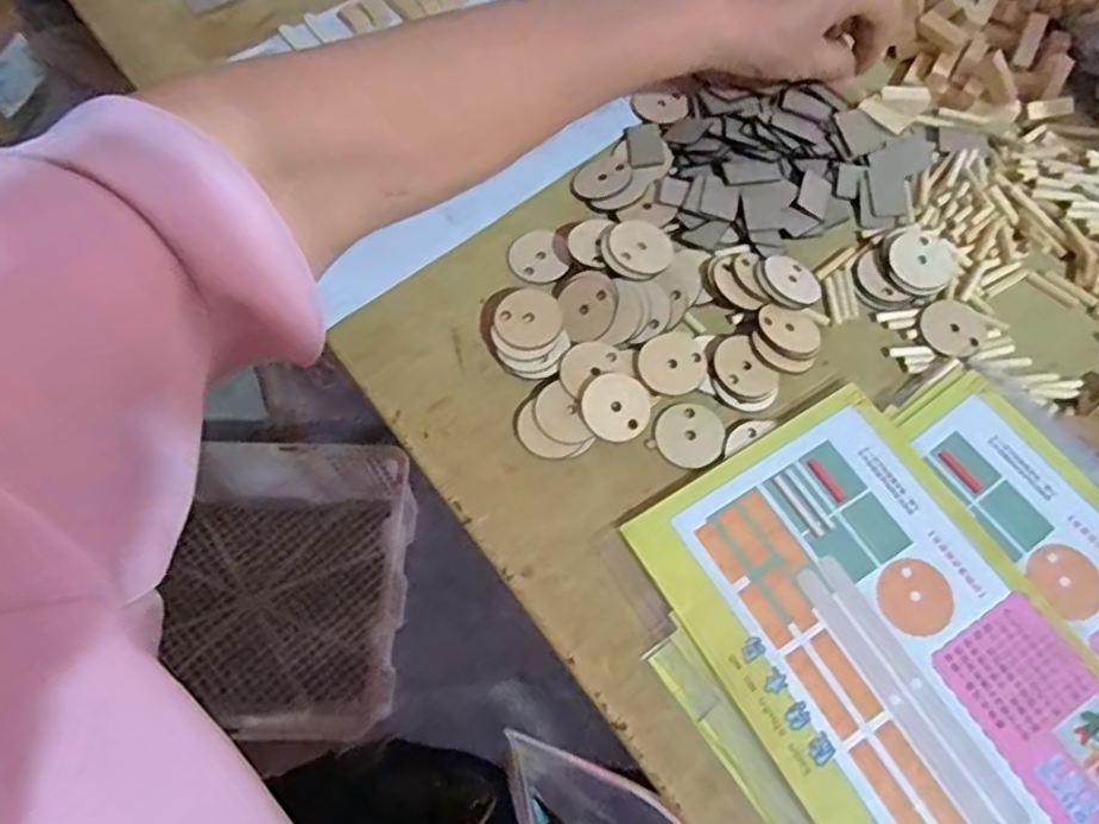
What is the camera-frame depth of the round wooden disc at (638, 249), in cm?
38.6
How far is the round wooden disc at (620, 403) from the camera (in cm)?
36.5
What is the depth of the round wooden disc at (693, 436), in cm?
36.7
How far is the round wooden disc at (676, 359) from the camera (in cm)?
37.6
